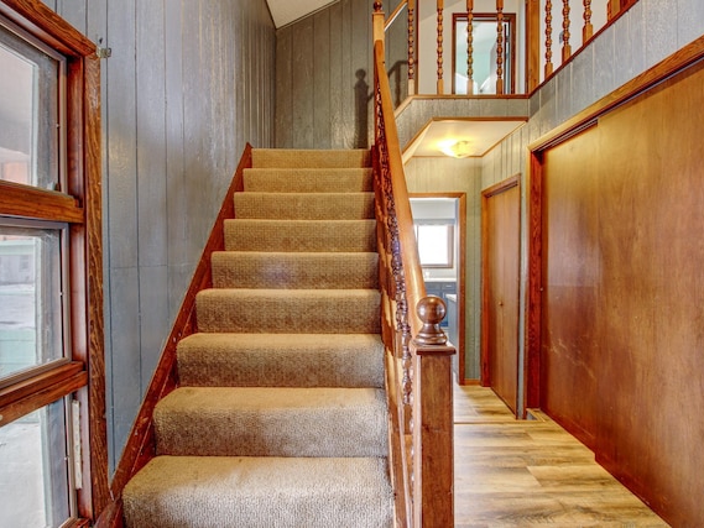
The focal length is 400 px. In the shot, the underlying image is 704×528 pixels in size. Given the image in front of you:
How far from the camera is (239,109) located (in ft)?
9.00

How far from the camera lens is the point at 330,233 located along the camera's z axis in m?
2.34

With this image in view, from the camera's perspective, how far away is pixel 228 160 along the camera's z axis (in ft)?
8.20

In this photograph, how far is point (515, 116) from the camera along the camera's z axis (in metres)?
2.94

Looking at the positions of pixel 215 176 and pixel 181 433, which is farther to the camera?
pixel 215 176

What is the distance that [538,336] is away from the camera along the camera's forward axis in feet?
9.84

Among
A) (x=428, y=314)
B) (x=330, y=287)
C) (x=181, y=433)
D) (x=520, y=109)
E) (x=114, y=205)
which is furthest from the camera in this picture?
(x=520, y=109)

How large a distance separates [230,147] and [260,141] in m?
0.89

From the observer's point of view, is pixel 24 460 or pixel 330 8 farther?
pixel 330 8

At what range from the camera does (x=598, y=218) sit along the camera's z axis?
7.35ft

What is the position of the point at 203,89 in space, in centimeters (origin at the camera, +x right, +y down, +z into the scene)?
(-77, -90, 205)

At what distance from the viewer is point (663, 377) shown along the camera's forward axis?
1.74 meters

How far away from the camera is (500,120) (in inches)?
116

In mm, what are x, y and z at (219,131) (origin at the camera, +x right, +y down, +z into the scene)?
(-773, -774, 2319)

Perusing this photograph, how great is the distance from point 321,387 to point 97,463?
821mm

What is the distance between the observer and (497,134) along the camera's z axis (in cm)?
330

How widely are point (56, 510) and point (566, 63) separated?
10.3 feet

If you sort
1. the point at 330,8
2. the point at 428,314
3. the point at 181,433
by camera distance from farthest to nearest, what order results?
the point at 330,8 → the point at 181,433 → the point at 428,314

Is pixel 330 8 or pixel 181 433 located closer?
pixel 181 433

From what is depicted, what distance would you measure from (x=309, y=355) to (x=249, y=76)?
2288 mm

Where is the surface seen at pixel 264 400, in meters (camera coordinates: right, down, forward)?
(-0.35, 0.55, 1.60)

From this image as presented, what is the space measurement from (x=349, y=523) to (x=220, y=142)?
204 centimetres

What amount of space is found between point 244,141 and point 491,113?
1.83m
